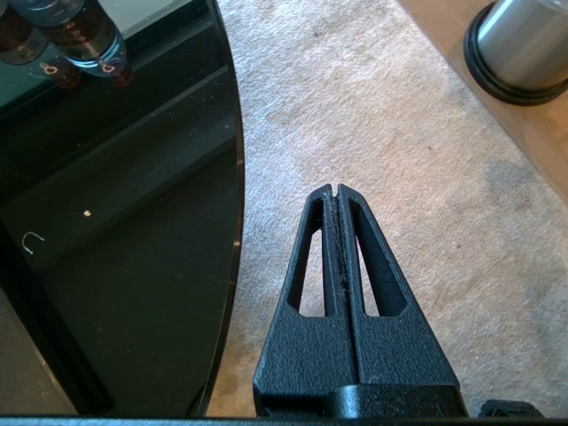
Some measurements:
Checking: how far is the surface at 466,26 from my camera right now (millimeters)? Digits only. 790
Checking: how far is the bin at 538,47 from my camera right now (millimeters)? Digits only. 625
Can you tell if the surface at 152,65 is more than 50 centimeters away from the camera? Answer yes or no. no
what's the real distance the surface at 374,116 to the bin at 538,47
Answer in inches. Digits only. 11.4
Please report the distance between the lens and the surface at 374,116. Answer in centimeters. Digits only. 74.5
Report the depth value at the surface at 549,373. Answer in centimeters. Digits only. 64.3
